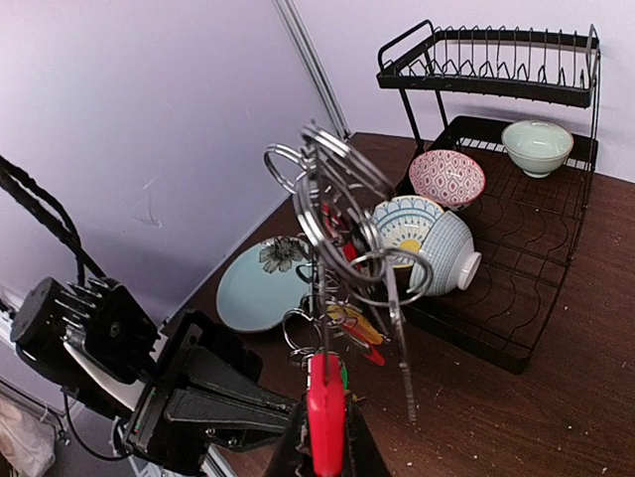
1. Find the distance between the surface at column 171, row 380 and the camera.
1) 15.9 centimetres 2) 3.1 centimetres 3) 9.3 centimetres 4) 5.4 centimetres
1)
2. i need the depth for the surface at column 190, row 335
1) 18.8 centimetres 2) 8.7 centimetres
1)
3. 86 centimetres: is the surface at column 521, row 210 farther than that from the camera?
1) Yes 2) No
2)
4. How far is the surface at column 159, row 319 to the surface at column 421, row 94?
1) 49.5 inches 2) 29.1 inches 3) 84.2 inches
2)
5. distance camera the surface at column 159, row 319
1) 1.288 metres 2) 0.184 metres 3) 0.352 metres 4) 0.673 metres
4)
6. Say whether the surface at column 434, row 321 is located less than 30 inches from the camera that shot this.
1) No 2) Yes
2)
